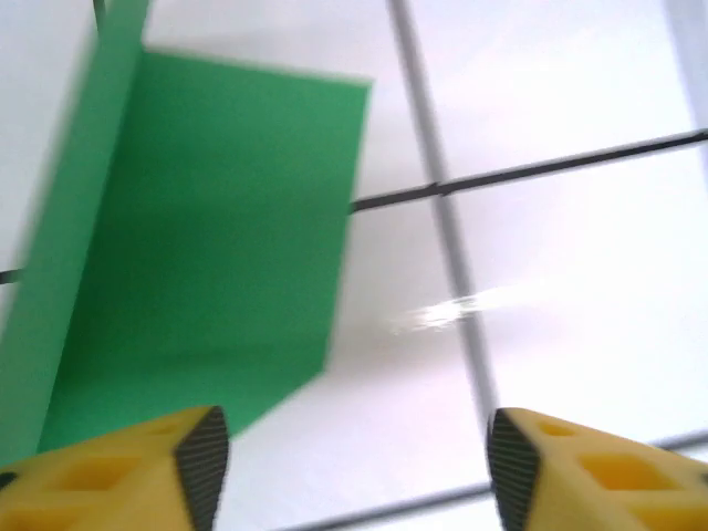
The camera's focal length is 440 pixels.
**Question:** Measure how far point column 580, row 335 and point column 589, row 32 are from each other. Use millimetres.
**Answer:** 107 mm

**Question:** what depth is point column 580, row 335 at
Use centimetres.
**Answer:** Point column 580, row 335 sits about 14.7 cm away.

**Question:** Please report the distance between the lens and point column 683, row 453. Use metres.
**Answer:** It's 0.146 m away.

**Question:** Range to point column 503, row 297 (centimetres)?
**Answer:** Approximately 14.7 cm.

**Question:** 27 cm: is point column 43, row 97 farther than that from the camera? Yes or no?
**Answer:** no

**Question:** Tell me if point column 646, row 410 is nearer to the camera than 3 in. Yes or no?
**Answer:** no

